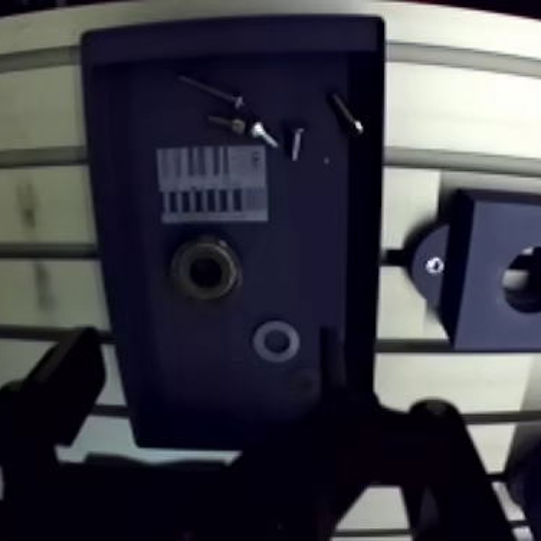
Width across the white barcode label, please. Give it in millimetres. 34 mm
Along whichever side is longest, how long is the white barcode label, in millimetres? 50 mm
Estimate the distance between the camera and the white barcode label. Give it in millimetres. 250 mm
